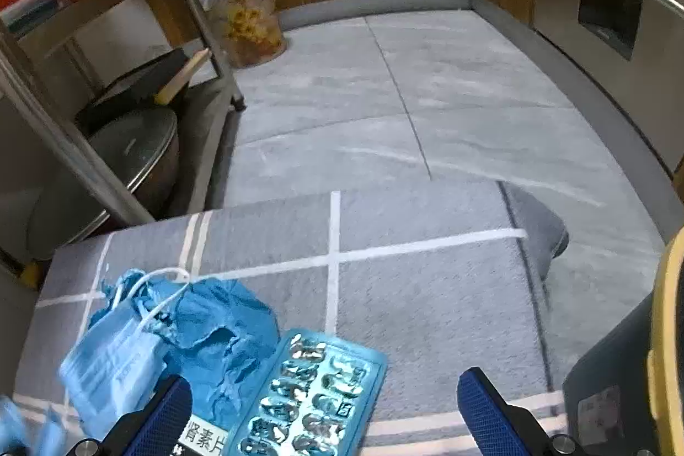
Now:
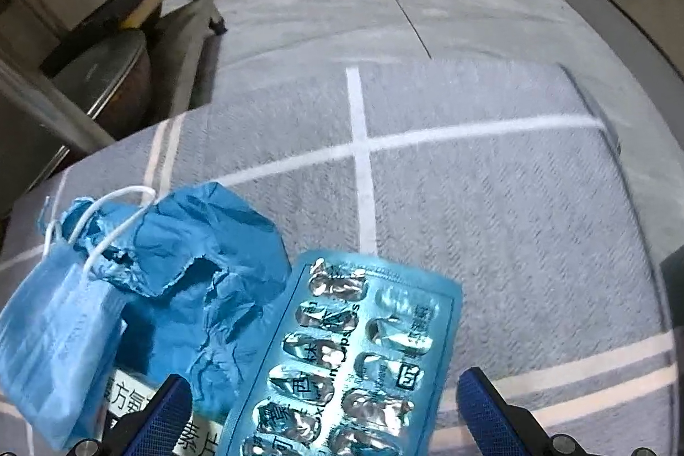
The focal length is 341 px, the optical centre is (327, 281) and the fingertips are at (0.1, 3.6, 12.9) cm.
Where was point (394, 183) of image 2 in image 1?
[352, 286]
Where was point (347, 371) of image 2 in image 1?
[307, 403]
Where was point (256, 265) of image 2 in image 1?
[258, 335]
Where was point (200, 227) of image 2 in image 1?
[223, 307]
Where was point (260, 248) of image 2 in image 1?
[261, 324]
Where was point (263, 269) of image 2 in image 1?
[262, 338]
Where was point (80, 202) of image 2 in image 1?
[134, 272]
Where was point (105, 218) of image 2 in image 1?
[153, 288]
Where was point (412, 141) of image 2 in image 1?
[369, 255]
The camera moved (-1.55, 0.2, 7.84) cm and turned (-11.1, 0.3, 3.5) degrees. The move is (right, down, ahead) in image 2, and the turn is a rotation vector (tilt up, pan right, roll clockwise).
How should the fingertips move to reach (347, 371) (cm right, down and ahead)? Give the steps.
Match in image 1: (307, 403)
Lens distortion: too large to triangulate
Depth ≈ 10.9 cm
Right of the camera = (x - centre x) · depth / focal length = (347 - 327) · 10.9 / 341 = 0.6 cm
Down from the camera = (y - centre y) · depth / focal length = (371 - 281) · 10.9 / 341 = 2.9 cm
From the fingertips = (right, down, depth) - fingertips = (0.6, 2.9, 10.9) - (0.1, 3.6, 12.9) = (0.5, -0.7, -2.0) cm
If I closed now, would that point be between the fingertips? maybe
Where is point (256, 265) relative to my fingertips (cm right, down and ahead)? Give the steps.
Match in image 1: (258, 335)
Lens distortion: small
With the camera's turn undone = (258, 335) rotated by (11.1, -0.3, -3.5) degrees = (258, 273)
Shift in y = 273 - 265 = 8 px, too small to triangulate
Depth ≈ 13.5 cm
Right of the camera = (x - centre x) · depth / focal length = (256 - 327) · 13.5 / 341 = -2.8 cm
Down from the camera = (y - centre y) · depth / focal length = (265 - 281) · 13.5 / 341 = -0.6 cm
From the fingertips = (right, down, depth) - fingertips = (-2.8, -0.6, 13.5) - (0.1, 3.6, 12.9) = (-2.9, -4.2, 0.6) cm
If I closed now, would that point be between the fingertips? no
